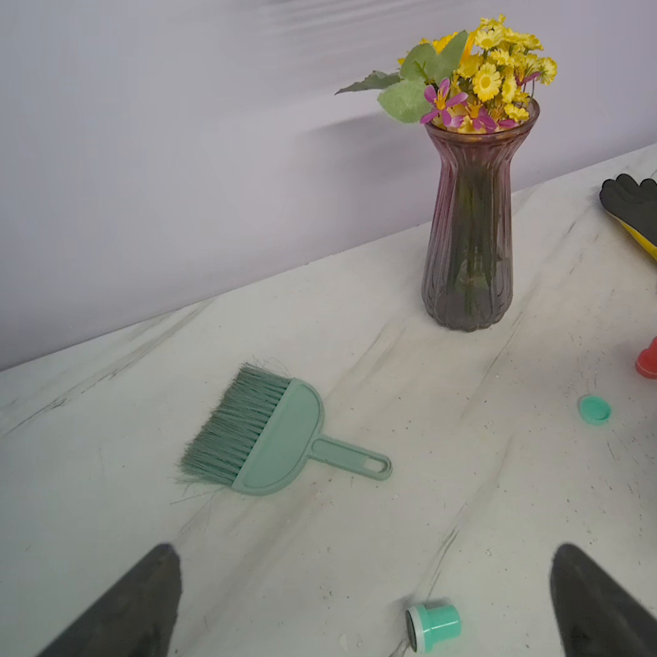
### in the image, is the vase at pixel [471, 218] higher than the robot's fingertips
Yes.

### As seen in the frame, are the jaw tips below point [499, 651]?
No.

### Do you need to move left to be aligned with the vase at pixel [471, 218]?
No.

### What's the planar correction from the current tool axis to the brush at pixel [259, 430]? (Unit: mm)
109 mm left, 185 mm down.

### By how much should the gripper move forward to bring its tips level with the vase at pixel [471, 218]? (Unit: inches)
13.5 in.

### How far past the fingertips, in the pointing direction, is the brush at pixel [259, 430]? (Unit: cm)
26.9 cm.

